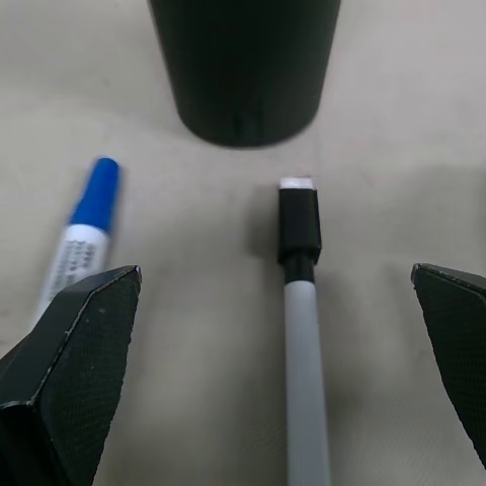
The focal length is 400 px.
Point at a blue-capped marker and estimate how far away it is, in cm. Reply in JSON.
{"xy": [82, 253], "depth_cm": 11.9}
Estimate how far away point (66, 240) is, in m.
0.12
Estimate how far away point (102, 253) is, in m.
0.12
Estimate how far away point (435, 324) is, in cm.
9.0
